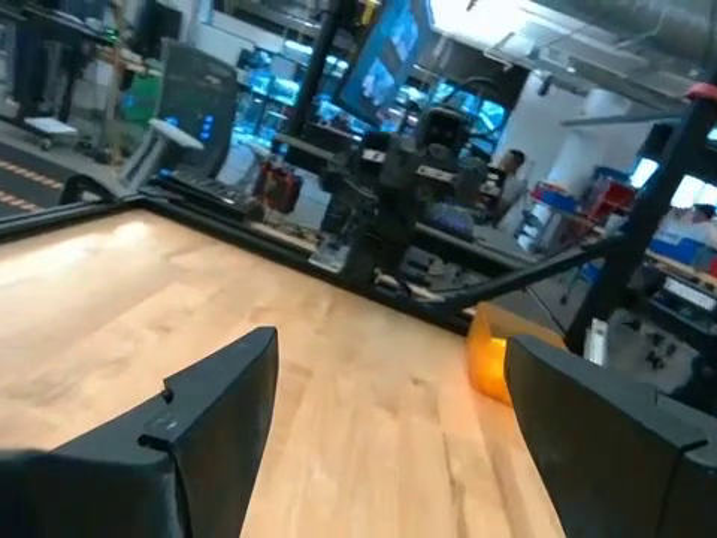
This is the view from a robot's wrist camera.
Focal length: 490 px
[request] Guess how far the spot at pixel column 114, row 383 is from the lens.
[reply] 0.36 metres
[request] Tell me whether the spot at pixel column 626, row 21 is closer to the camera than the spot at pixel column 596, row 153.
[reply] yes
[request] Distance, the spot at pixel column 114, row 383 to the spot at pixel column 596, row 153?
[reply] 6.02 metres
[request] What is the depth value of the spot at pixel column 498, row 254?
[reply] 1.27 metres
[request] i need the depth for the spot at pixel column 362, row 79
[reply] 1.29 metres
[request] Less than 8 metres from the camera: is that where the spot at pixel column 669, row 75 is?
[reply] yes
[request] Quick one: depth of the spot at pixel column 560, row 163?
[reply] 5.57 metres
